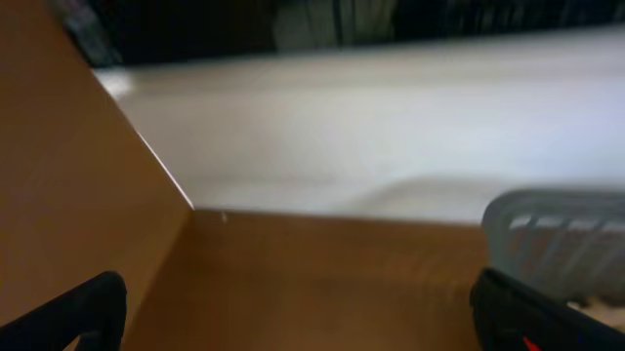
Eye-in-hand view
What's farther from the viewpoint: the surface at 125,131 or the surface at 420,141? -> the surface at 125,131
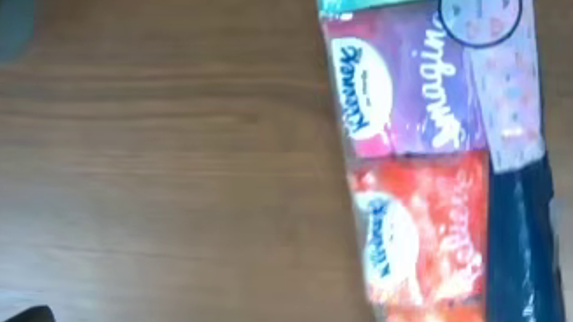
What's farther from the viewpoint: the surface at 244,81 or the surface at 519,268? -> the surface at 244,81
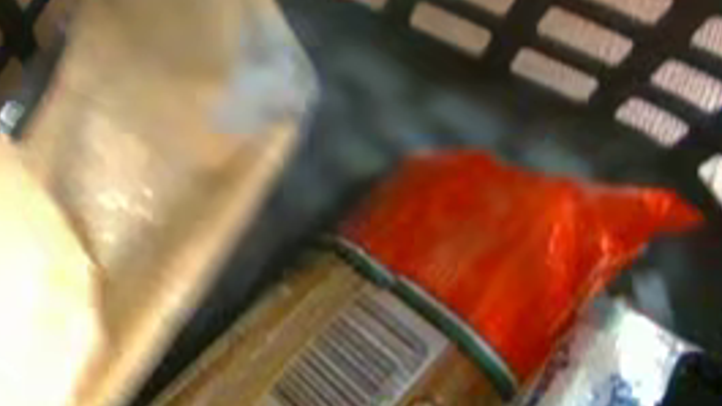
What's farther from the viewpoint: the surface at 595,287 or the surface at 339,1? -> the surface at 339,1
